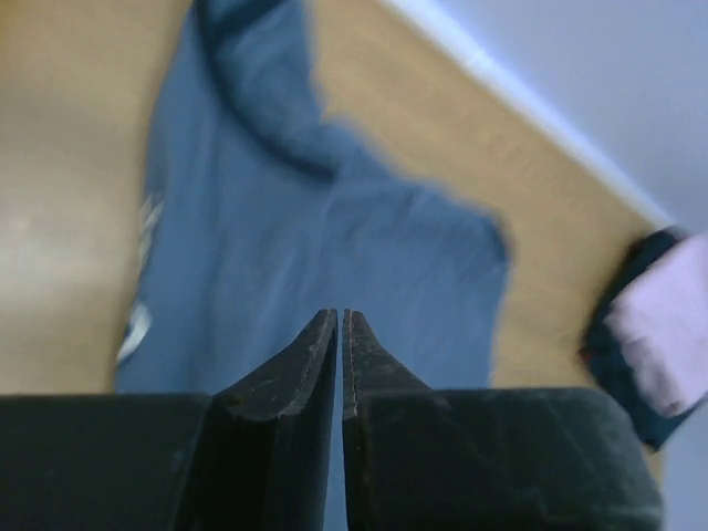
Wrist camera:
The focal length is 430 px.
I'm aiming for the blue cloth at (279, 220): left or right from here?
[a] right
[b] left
[b] left
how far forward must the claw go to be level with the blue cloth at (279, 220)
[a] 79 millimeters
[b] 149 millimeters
[b] 149 millimeters
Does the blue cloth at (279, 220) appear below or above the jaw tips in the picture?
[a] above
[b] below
[a] above
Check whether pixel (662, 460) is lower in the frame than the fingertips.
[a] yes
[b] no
[a] yes
